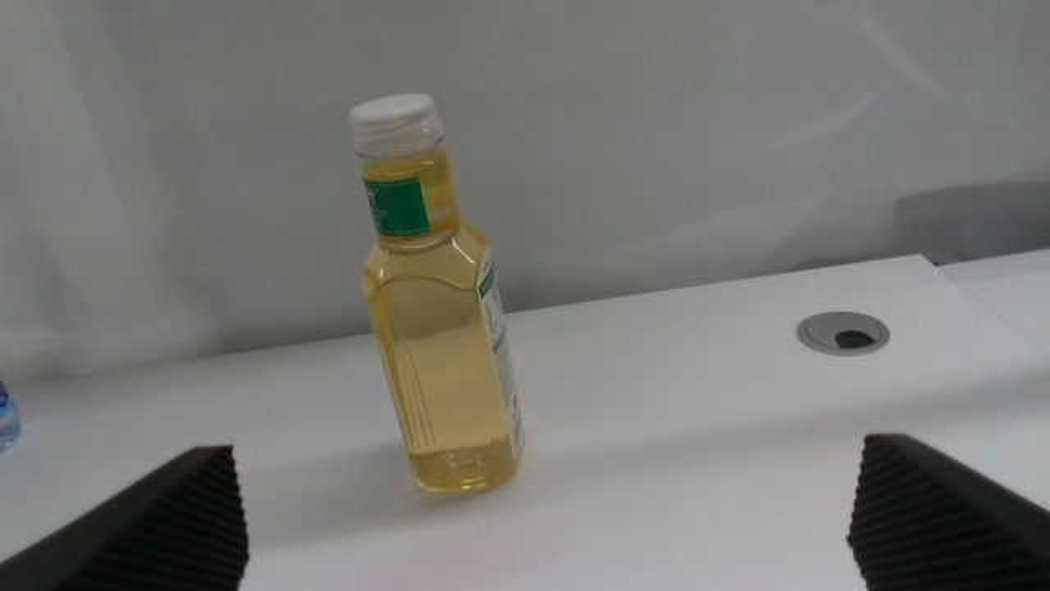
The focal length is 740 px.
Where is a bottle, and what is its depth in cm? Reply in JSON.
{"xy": [429, 279], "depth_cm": 33.2}
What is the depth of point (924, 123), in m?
0.576
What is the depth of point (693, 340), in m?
0.509
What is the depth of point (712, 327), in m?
0.522
